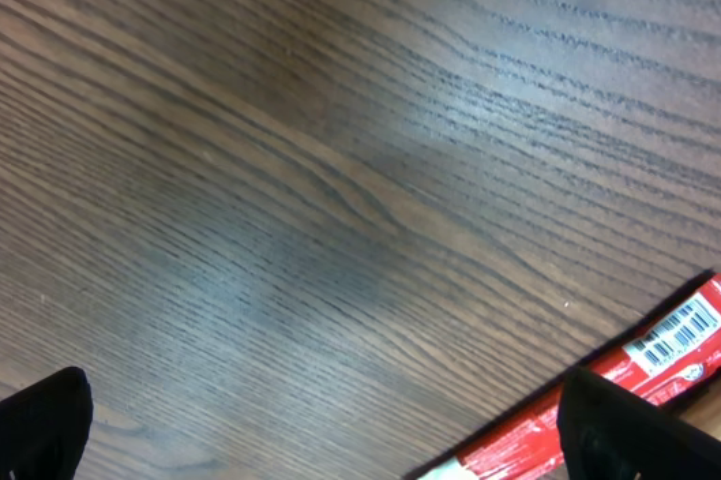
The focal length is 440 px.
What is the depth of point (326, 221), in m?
0.17
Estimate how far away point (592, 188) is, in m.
0.16
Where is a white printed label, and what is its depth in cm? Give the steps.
Pixel: (693, 322)
Edges: (664, 320), (688, 353)
Apparent span = sqrt((688 - 664)**2 + (353 - 320)**2) = 41 px
Actual span ~ 1.5 cm
Depth = focal length * actual span / apparent span = 440 * 1.5 / 41 = 16.1 cm
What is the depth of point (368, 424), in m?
0.20
